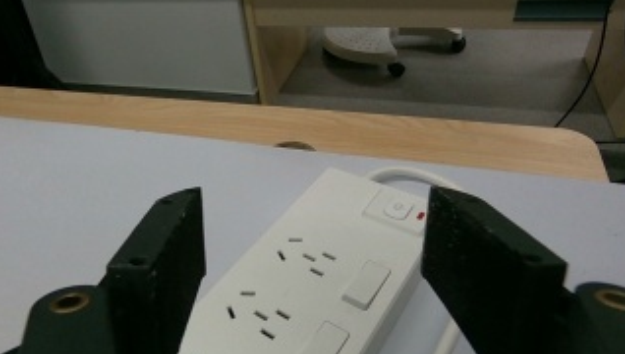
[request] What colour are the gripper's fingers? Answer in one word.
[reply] Black
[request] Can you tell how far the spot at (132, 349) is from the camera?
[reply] about 0.07m
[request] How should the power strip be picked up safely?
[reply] Grip it by the sides of its plastic body rather than pulling on its cord, and keep anything metal out of the sockets.
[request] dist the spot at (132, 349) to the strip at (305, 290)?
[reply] about 0.16m
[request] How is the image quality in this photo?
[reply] The picture is somewhat dim and grainy, but the main objects can still be made out clearly.
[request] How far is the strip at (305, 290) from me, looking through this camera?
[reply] about 0.22m
